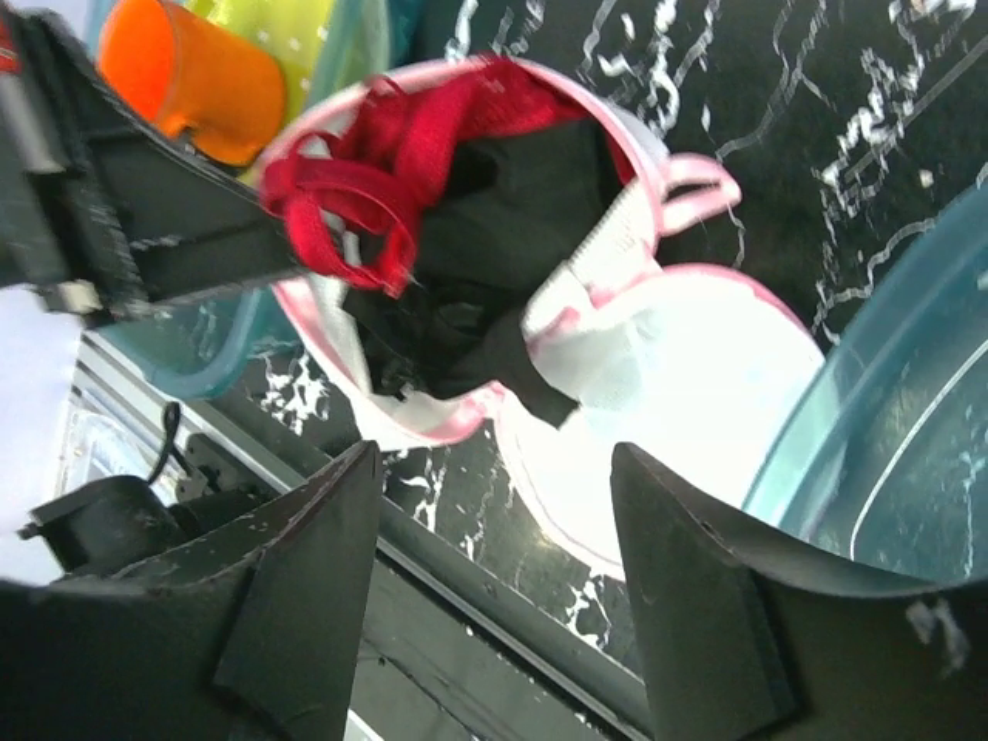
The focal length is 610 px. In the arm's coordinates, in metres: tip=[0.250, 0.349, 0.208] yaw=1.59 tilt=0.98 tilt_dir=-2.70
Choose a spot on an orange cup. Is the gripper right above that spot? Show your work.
Orange cup: pixel (190, 76)
Where the gripper would land: (685, 412)
Gap right in the picture ≈ -0.262 m
Gap up in the picture ≈ 0.199 m
Picture right, in the arm's axes = (cos(yaw), sin(yaw)) = (cos(1.59), sin(1.59)) = (-0.019, 1.000)
Picture up, in the arm's axes = (-sin(yaw), cos(yaw)) = (-1.000, -0.019)
Move = gap right × picture right + gap up × picture up = -0.262 × (-0.019, 1.000) + 0.199 × (-1.000, -0.019) = (-0.194, -0.266) m
Goal = tip + move = (0.250, 0.349) + (-0.194, -0.266) = (0.056, 0.083) m
Length of the move = √((-0.194)² + (-0.266)²) = 0.329 m
Lined up (within 0.02 m)? 0.329 ≥ 0.02, so no
